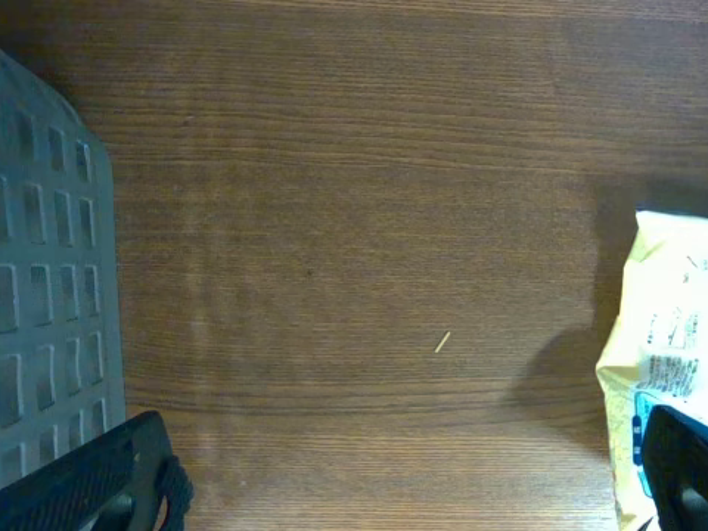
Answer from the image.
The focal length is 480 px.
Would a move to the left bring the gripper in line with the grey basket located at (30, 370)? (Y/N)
Y
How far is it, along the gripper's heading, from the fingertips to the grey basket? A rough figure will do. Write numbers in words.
Ten centimetres
